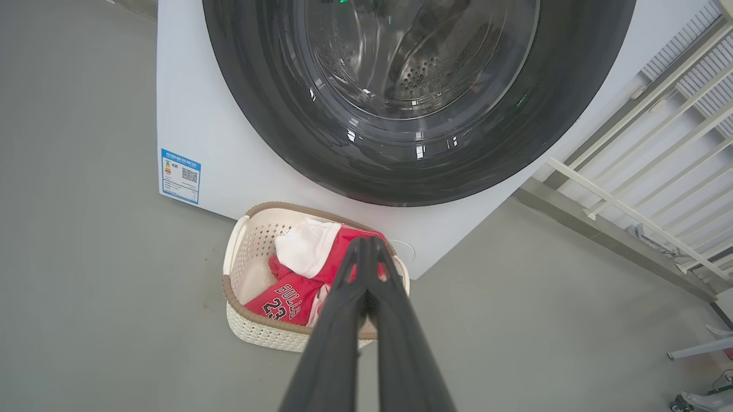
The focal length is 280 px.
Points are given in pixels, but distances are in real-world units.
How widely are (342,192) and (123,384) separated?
1.335 ft

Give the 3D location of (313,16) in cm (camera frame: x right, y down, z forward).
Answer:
(-7.0, -26.4, 35.2)

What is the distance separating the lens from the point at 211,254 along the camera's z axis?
517mm

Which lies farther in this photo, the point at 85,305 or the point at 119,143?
the point at 119,143

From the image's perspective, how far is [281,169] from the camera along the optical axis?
481 mm

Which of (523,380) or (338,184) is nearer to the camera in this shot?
(338,184)

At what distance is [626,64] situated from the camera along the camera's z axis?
331 millimetres

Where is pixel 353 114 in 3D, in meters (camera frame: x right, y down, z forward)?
(-0.022, -0.167, 0.439)

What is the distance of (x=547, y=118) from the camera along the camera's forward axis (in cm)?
37.5

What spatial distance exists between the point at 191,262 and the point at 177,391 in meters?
0.208

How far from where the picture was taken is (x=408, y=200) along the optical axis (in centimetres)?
47.7

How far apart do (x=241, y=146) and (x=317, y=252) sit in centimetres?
22.2

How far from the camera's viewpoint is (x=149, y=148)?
57.8cm

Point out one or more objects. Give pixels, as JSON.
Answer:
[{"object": "white railing", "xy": [658, 143]}]

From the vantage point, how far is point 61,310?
14.11 inches

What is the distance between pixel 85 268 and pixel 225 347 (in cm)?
24.3

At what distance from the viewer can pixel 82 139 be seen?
0.511 metres

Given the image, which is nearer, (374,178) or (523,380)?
(374,178)
